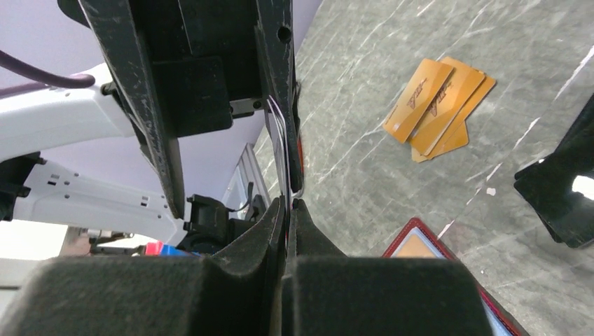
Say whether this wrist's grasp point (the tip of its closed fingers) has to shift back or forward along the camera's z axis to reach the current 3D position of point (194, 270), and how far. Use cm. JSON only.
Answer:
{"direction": "back", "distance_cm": 11.7}

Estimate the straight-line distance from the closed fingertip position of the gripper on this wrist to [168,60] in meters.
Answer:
0.106

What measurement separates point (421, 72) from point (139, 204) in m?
0.395

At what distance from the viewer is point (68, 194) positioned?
0.369 m

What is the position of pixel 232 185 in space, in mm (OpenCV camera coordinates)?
(-182, 50, 789)

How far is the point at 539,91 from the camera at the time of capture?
0.724 ft

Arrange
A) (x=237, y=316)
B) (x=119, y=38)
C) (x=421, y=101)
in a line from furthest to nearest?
(x=421, y=101) > (x=119, y=38) > (x=237, y=316)

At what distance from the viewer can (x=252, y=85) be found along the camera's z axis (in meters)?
0.200

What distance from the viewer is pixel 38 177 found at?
357 mm

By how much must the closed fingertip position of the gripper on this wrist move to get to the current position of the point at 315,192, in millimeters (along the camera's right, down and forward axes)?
(25, 20, 299)

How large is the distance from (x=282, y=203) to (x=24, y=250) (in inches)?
114.51

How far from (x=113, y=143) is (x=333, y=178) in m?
0.524

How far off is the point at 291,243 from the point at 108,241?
4.300ft

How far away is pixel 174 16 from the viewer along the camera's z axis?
0.160 meters

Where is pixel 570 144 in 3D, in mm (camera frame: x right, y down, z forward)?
(173, -14, 194)

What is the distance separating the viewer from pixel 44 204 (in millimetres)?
354

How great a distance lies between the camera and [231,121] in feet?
0.667

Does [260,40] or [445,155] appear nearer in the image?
[260,40]

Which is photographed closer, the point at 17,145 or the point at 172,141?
the point at 172,141

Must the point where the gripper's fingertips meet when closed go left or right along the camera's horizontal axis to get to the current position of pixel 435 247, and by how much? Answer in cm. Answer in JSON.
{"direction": "right", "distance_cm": 11.7}

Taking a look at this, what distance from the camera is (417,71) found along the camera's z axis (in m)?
0.328

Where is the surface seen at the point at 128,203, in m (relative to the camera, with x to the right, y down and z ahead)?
(-0.236, 0.050, 0.410)

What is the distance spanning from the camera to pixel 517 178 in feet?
0.713

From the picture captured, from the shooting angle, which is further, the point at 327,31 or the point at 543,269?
the point at 327,31

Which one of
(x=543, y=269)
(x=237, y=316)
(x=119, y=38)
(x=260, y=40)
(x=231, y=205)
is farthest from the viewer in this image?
(x=231, y=205)

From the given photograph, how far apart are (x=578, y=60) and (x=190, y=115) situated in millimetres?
261

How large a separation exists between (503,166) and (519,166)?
0.010 m
